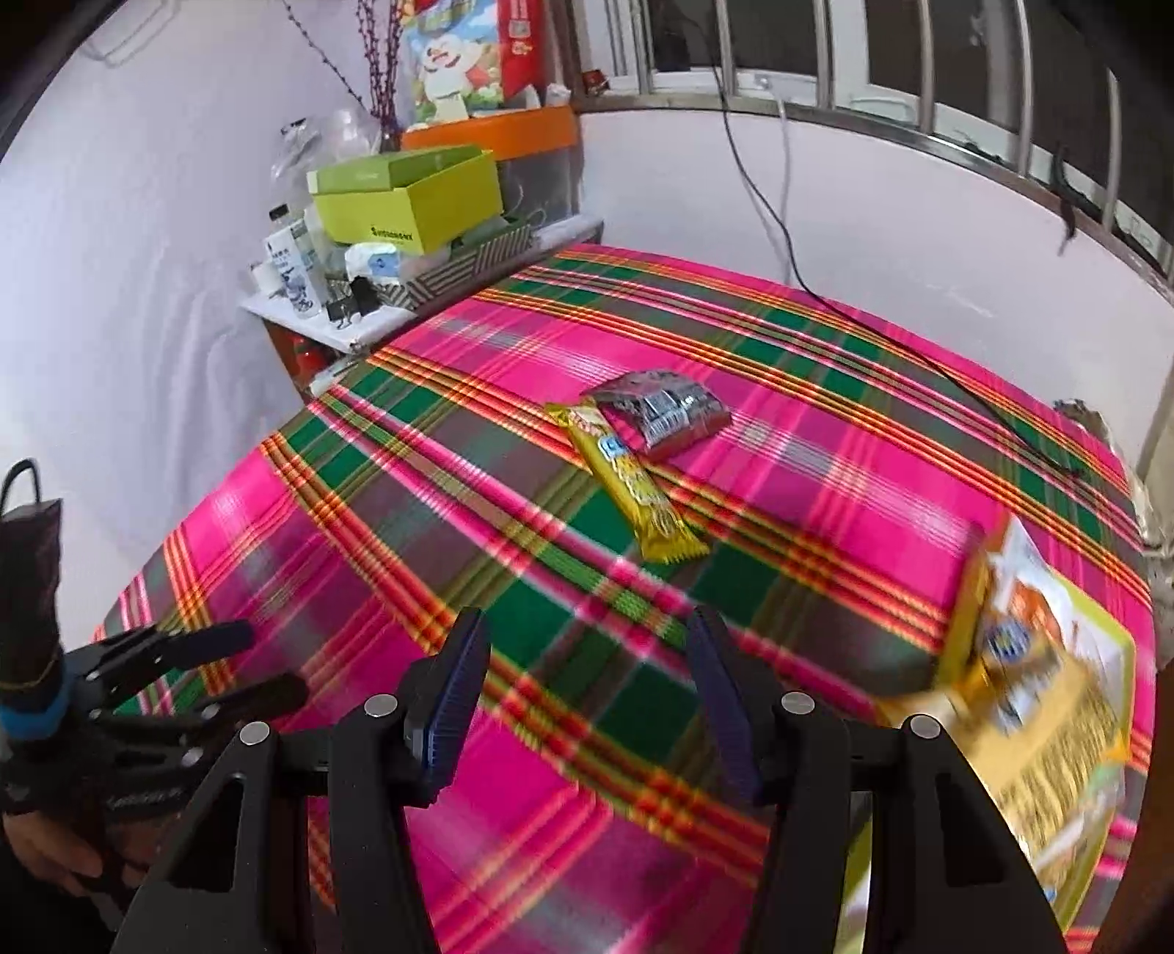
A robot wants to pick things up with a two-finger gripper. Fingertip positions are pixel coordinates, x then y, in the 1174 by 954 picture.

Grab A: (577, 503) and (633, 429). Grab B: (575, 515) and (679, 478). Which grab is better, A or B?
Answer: B

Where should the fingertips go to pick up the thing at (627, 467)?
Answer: [[579, 520], [672, 469]]

